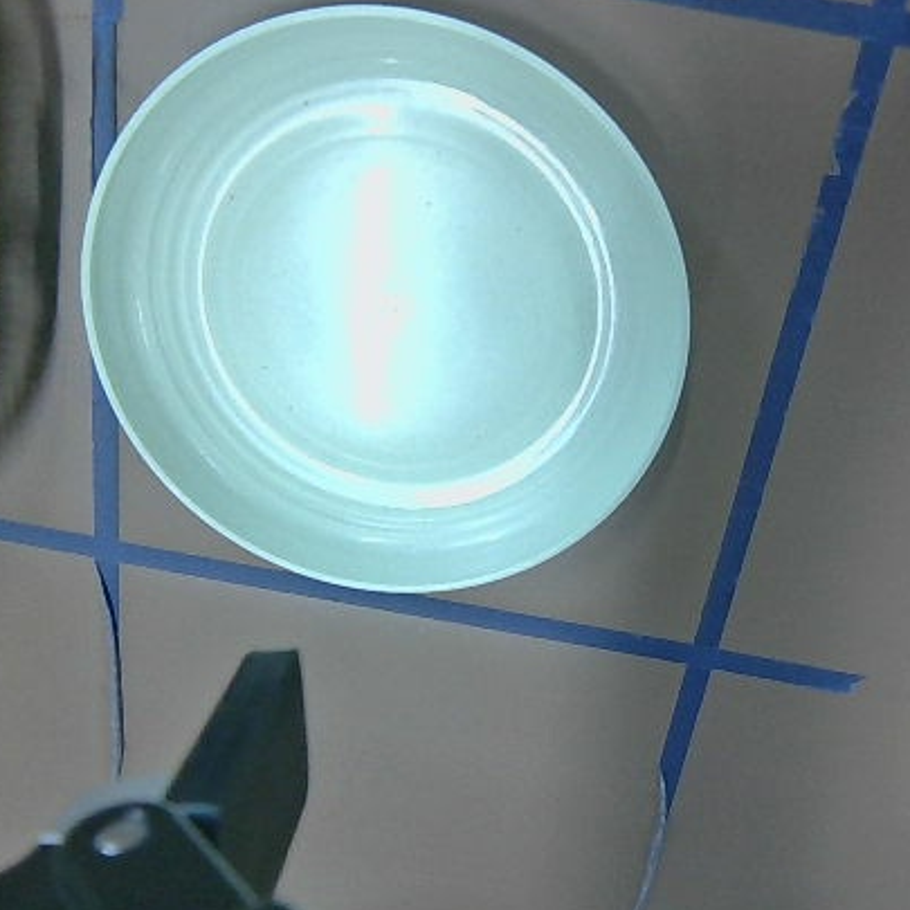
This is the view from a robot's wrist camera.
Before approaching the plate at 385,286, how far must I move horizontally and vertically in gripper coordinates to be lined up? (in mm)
Move the gripper 69 mm left and 41 mm up.
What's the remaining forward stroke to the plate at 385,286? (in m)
It's 0.208 m.
